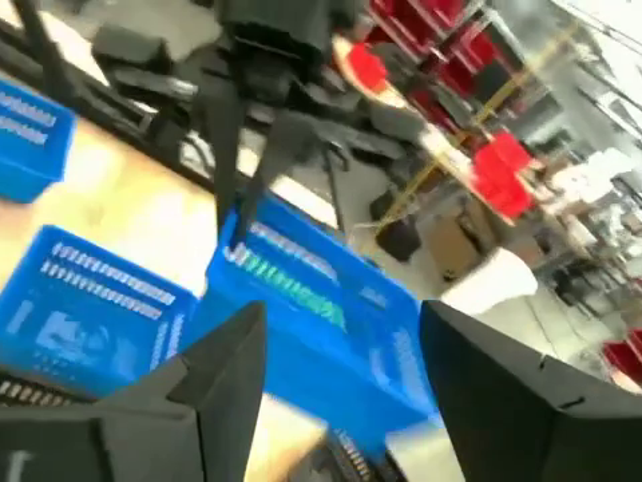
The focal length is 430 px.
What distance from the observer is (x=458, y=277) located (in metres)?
3.26

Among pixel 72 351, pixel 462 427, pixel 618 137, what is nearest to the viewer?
pixel 462 427

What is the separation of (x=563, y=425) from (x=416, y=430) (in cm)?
18.5

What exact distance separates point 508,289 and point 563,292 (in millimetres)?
2481

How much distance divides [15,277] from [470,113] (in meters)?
3.66

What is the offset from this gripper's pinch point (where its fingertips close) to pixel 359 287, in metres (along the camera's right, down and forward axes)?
(0.023, 0.014, 0.203)

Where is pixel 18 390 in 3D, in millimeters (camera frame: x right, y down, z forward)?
(-200, 98, 271)

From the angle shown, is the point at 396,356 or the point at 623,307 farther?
the point at 623,307

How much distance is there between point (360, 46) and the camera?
2.25 metres

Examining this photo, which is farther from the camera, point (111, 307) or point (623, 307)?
point (623, 307)

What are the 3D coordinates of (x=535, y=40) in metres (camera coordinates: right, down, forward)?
(2.080, -1.945, 4.315)

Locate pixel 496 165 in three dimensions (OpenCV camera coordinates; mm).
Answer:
(1021, -441, 2583)

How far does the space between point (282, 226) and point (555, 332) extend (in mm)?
4392

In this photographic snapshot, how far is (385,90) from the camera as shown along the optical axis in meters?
2.49

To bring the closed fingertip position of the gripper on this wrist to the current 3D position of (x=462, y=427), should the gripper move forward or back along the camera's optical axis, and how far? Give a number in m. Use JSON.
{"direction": "back", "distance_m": 0.024}

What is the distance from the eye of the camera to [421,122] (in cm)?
24.2

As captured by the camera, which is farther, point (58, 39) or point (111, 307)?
point (58, 39)

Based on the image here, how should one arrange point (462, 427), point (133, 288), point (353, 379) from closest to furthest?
point (462, 427), point (353, 379), point (133, 288)

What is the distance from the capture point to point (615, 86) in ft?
14.22

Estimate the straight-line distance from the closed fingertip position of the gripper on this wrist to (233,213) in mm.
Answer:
128

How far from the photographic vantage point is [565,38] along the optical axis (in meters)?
4.29

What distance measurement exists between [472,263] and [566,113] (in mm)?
2435

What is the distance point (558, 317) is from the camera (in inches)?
169.75

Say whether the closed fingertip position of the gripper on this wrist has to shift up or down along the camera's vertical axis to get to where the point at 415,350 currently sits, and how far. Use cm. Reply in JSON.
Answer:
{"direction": "down", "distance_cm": 5.1}

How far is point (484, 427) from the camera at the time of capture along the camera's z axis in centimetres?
7.7

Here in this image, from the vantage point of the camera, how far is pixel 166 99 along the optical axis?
24.6cm

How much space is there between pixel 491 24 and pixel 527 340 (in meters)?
2.72
